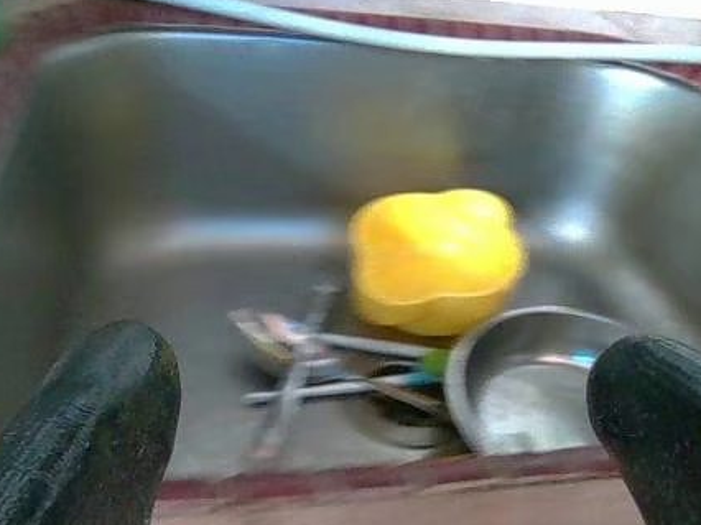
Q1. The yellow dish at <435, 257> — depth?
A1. About 40.9 cm.

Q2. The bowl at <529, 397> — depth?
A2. About 38.1 cm.

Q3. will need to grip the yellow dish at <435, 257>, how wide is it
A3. Maybe 10.9 cm.

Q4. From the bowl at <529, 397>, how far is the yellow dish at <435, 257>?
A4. My estimate is 10.1 cm.

